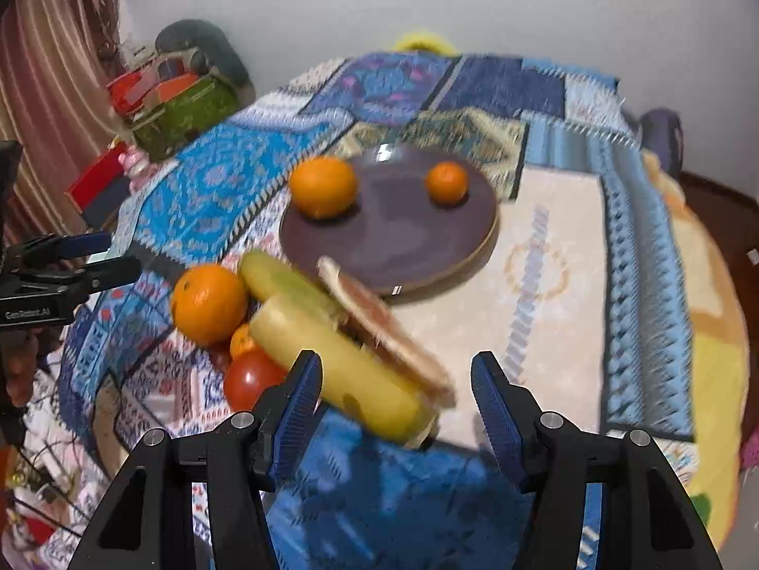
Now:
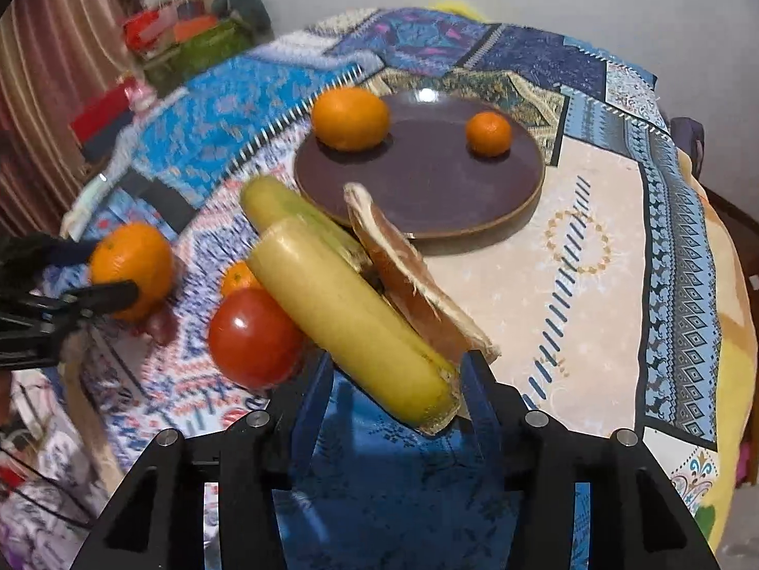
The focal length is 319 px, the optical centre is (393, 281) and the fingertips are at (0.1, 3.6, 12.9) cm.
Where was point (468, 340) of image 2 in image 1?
[424, 377]
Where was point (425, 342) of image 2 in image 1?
[397, 376]
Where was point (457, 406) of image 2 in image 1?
[429, 425]
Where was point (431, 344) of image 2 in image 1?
[402, 378]
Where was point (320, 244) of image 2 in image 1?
[304, 312]
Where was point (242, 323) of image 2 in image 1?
[250, 378]
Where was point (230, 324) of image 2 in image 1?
[242, 379]
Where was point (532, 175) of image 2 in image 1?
[488, 216]
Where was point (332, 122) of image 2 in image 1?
[308, 193]
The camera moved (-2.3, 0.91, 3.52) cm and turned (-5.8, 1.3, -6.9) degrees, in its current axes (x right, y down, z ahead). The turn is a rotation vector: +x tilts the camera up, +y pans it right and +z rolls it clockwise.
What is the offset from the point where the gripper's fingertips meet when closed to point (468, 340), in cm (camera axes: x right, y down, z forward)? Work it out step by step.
In image 1: (424, 377)
Lens distortion: small
Corrected for the turn = (424, 377) rotated by (5.8, -1.3, 6.9) degrees = (407, 345)
Shift in x = 407 − 468 = -61 px
Pixels from centre = 407 − 393 = 14 px
Depth = (focal length × move right − pixels from centre × move ahead) / shift = (319 × (-2.3) − 14 × 3.52) / (-61) = (-733.7 − 49.28) / (-61) = -782.98 / (-61) = 12.8 cm
Right of the camera = (x − centre x) × depth / focal length = (468 − 393) × 12.8 / 319 = 3.0 cm
Down from the camera = (y − centre y) × depth / focal length = (340 − 281) × 12.8 / 319 = 2.4 cm
Offset = (right, down, depth) − fingertips = (3.0, 2.4, 12.8) − (0.1, 3.6, 12.9) = (2.9, -1.2, -0.1) cm
Between the fingers? maybe
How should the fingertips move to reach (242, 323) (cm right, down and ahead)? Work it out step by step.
In image 1: (250, 378)
Lens distortion: too large to triangulate
Depth ≈ 12.6 cm
Right of the camera ≈ -6.6 cm
Down from the camera ≈ 1.8 cm
Offset = (right, down, depth) − fingertips = (-6.6, 1.8, 12.6) − (0.1, 3.6, 12.9) = (-6.7, -1.8, -0.3) cm
Between the fingers? no
